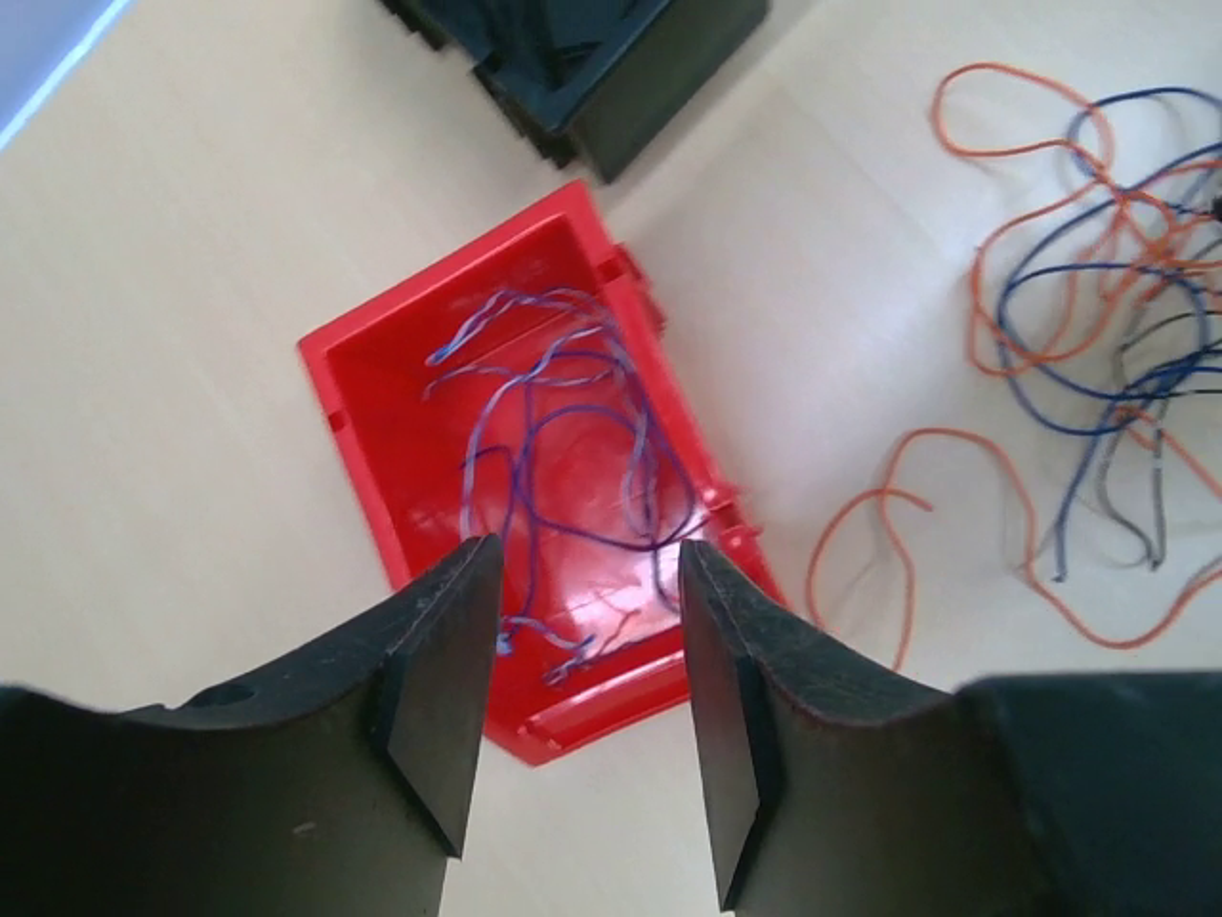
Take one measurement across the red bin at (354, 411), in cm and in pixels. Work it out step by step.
Physical span ≈ 18.2 cm
Edge pixels: (441, 261), (645, 717)
Apparent span = √((645 - 441)² + (717 - 261)²) = 500 px
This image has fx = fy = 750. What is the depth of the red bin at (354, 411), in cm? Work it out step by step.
Distance = focal length · physical span / apparent span = 750 · 18.2 / 500 = 27.3 cm
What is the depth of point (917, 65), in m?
0.301
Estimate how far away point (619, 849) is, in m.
0.313
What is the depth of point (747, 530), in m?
0.231
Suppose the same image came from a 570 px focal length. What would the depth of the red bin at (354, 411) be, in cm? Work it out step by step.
Distance = focal length · physical span / apparent span = 570 · 18.2 / 500 = 20.7 cm
